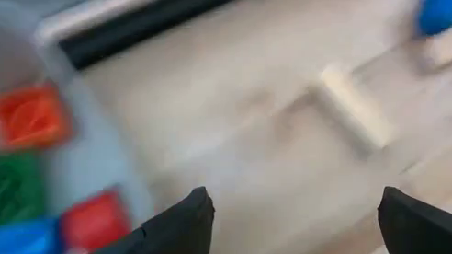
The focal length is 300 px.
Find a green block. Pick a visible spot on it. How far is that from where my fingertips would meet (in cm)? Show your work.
Where the fingertips would meet: pixel (294, 203), depth ≈ 11.0 cm
Green block: pixel (5, 178), depth ≈ 17.9 cm
Ahead = object depth − fingertip depth = 17.9 − 11.0 = 6.9 cm
Right of the fingertips ≈ -16.9 cm
Down from the fingertips ≈ -0.3 cm
Distance = √(ahead² + right² + down²) = √(6.9² + (-16.9)² + (-0.3)²) = 18.3 cm
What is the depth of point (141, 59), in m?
0.224
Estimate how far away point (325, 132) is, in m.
0.235
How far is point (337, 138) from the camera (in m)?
0.236
